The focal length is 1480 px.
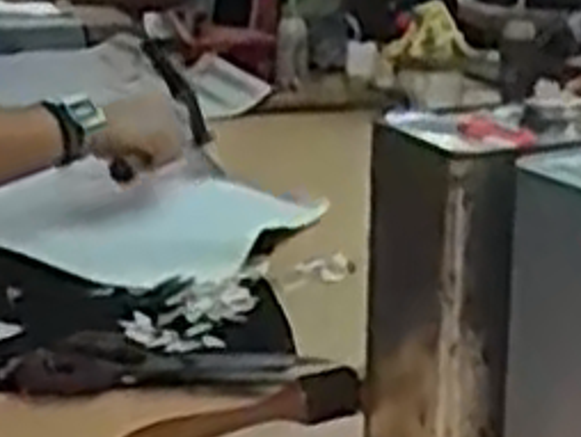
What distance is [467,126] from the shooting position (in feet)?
2.904

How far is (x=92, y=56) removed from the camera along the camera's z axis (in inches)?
82.71

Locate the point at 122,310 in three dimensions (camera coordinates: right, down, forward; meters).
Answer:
(-0.138, 0.075, 1.224)

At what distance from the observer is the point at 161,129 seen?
131.9cm

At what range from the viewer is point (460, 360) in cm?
84.6

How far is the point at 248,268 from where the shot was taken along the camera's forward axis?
4.346 feet

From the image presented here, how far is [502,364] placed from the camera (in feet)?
2.781

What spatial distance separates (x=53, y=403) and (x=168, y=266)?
0.328m

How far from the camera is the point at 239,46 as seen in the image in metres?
1.896

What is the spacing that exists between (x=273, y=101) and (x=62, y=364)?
34.71 inches

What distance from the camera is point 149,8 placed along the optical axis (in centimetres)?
287.9

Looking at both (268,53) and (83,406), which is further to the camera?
(268,53)

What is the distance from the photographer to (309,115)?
1.900m

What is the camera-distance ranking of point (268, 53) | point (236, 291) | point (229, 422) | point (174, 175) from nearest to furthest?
point (229, 422), point (236, 291), point (174, 175), point (268, 53)

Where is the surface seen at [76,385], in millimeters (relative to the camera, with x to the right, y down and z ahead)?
(-150, 118, 1047)

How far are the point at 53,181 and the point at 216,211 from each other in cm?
15.2

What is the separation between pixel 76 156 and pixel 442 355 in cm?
56.3

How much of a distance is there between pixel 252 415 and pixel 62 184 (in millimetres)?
450

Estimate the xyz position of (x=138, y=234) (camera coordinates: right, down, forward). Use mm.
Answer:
(-140, 15, 1373)

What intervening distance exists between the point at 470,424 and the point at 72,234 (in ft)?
1.895

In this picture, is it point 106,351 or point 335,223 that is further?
point 335,223

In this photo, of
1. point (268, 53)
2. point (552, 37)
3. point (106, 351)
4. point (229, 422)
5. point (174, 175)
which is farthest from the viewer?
point (552, 37)

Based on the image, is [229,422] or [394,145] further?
[229,422]
